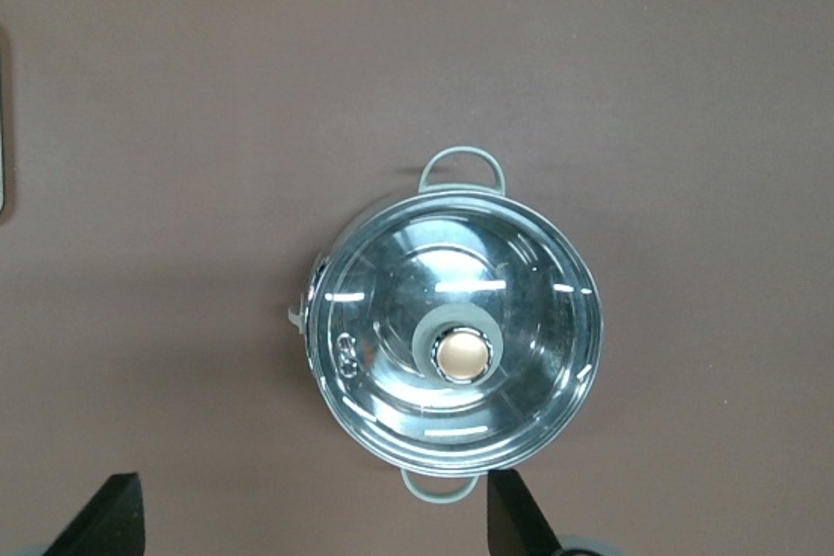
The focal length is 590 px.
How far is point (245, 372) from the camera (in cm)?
63.2
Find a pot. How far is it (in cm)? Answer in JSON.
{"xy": [454, 342], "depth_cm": 43.5}
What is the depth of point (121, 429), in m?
0.645
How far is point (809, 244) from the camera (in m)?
0.593
